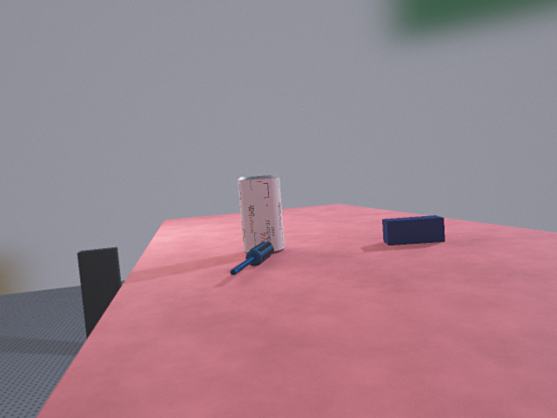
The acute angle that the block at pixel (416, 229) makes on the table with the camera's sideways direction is 3 deg.
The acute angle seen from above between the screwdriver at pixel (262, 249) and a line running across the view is 76 deg.
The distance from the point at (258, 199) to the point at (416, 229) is 246 mm.
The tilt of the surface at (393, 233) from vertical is 0 deg.
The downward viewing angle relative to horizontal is 4 deg.
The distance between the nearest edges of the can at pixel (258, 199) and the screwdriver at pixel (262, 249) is 7 mm.
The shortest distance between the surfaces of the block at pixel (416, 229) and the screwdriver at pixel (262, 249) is 176 mm.
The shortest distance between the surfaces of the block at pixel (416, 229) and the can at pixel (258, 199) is 160 mm.
